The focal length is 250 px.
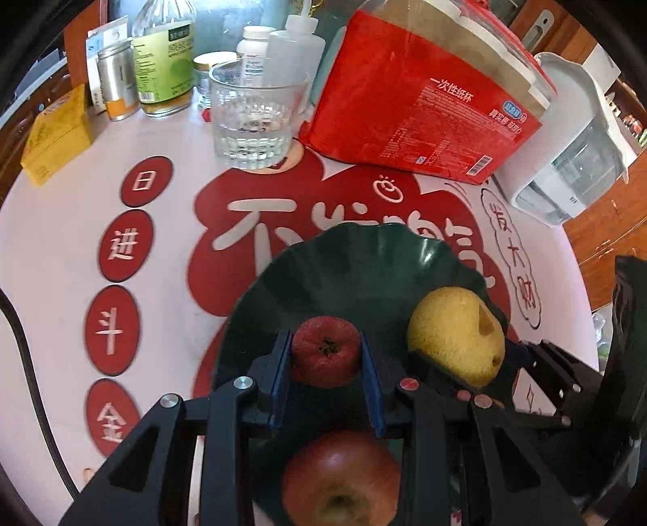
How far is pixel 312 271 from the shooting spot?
0.158m

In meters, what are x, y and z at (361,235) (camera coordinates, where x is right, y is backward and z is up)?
(0.028, -0.173, 0.027)

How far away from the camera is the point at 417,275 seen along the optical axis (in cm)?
18.4

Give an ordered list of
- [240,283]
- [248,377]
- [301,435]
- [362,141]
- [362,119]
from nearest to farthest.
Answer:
[248,377] < [301,435] < [240,283] < [362,119] < [362,141]

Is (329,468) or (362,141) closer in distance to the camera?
(329,468)

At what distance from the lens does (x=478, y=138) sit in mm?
206

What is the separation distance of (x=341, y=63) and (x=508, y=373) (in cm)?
29.2

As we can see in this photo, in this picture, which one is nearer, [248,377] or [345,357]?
[248,377]

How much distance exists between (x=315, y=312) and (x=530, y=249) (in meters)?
0.374

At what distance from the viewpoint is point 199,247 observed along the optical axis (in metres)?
0.165

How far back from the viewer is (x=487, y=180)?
32.4 cm

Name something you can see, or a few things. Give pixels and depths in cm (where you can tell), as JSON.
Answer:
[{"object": "glass tumbler", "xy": [257, 117]}, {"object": "small red apple", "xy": [326, 351], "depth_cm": 10.3}, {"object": "larger red apple", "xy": [340, 482], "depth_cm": 7.9}, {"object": "dark green plate", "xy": [364, 263], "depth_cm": 17.3}, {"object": "white appliance", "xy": [574, 162]}, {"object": "yellow box", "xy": [57, 134]}]

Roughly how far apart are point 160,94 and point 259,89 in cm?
16.0

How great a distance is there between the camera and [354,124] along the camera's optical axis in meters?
0.190

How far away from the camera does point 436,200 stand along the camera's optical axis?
25.9 centimetres

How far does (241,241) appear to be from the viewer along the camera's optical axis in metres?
0.176

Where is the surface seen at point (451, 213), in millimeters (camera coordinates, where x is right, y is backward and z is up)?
(153, -258, 72)
